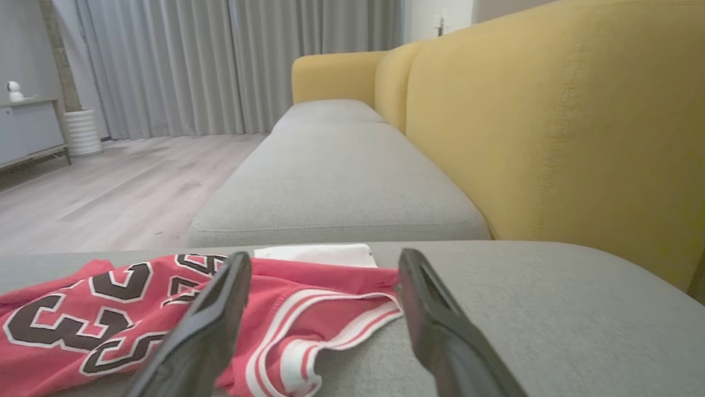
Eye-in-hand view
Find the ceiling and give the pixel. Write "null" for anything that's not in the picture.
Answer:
null
Distance of the point at (67, 93) from the lens? Round it. Tell me briefly.
Answer:
The point at (67, 93) sits about 2.8 m away.
